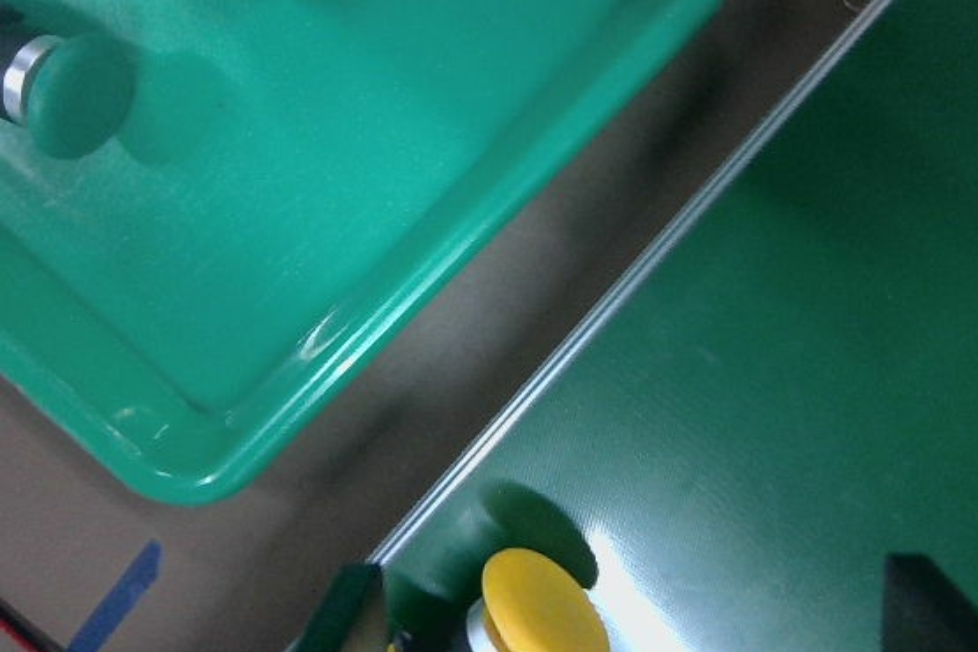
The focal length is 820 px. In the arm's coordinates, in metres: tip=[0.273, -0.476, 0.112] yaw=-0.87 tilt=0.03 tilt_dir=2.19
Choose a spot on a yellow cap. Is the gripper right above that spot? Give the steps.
Yellow cap: at (550, 629)
Where the gripper would land: (620, 487)
Offset right in the image ≈ -0.017 m
Offset up in the image ≈ -0.031 m
Image right, in the arm's axes = (cos(yaw), sin(yaw)) = (cos(-0.87), sin(-0.87)) = (0.645, -0.764)
Image up, in the arm's axes = (-sin(yaw), cos(yaw)) = (0.764, 0.645)
Move = offset right × image right + offset up × image up = -0.017 × (0.645, -0.764) + (-0.031) × (0.764, 0.645) = (-0.035, -0.007) m
Goal = tip + move = (0.273, -0.476) + (-0.035, -0.007) = (0.238, -0.483) m
Distance to move = √((-0.035)² + (-0.007)²) = 0.036 m
Lined up (within 0.02 m)? 0.036 ≥ 0.02, so no
